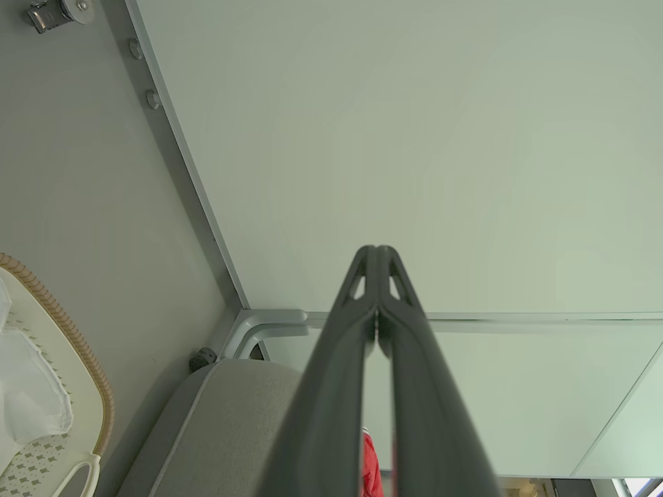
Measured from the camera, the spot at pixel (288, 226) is 31.0 inches away.
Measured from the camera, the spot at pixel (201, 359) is 33.7 inches away.
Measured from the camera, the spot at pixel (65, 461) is 16.3 inches away.
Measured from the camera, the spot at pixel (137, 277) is 27.1 inches away.
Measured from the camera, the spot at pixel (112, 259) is 25.0 inches away.
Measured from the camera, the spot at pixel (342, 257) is 32.3 inches away.
